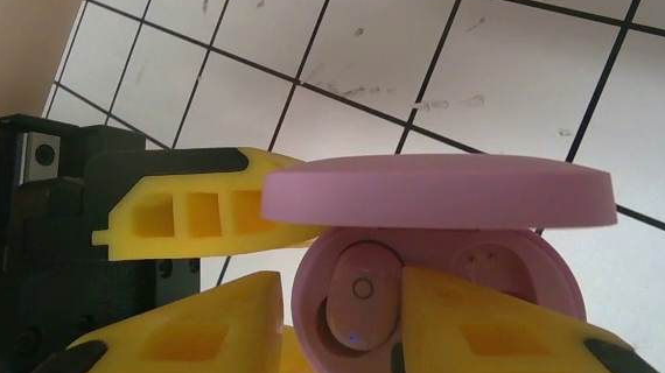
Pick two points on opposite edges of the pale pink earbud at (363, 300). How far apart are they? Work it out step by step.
True size: about 2.1 cm
Edge pixels: (359, 350), (368, 243)
Apparent size = sqrt((368 - 359)^2 + (350 - 243)^2) = 107 px
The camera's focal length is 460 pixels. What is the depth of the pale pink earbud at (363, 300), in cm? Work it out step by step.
Distance = focal length * true size / apparent size = 460 * 2.1 / 107 = 9.0 cm
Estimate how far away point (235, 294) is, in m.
0.079
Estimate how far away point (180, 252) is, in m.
0.105
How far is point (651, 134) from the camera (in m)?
0.251
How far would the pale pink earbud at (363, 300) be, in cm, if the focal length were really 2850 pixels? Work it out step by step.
Distance = focal length * true size / apparent size = 2850 * 2.1 / 107 = 55.9 cm
